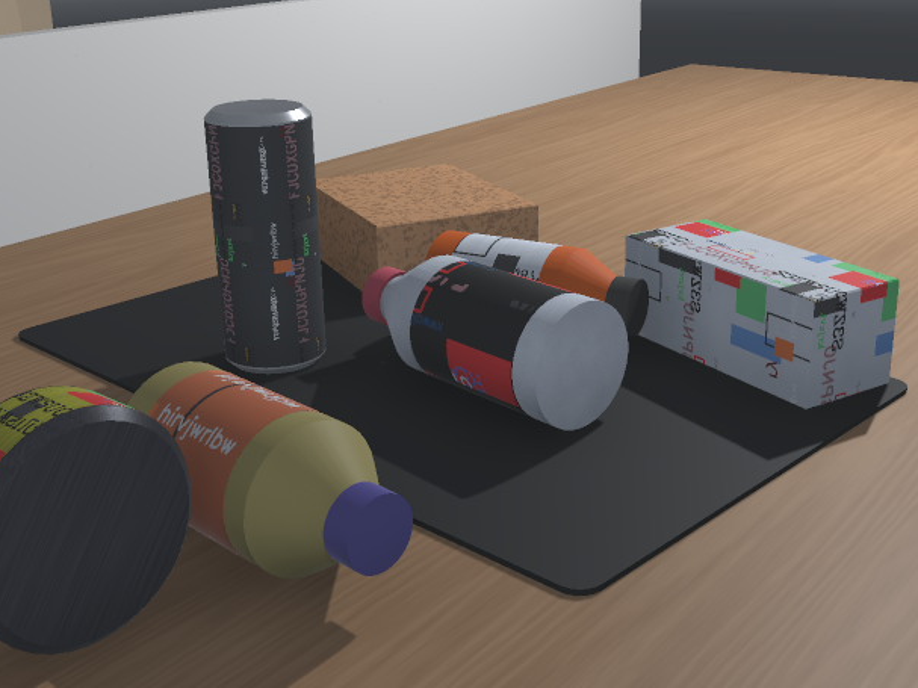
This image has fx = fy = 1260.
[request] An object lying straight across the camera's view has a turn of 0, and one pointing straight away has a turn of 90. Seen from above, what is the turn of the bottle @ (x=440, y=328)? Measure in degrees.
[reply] 49°
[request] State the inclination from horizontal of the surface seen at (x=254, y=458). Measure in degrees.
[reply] 43°
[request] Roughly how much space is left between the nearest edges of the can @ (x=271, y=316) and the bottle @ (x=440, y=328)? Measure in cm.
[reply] 2.0cm
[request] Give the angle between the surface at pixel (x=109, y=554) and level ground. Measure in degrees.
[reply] 90°
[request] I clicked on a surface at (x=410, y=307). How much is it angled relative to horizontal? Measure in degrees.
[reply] 65°
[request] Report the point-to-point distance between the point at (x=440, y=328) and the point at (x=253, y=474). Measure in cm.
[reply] 17.6cm
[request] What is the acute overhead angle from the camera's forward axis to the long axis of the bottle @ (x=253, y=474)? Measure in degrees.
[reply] 44°
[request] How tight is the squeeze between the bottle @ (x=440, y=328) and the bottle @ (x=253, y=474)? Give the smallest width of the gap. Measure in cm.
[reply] 10.1cm
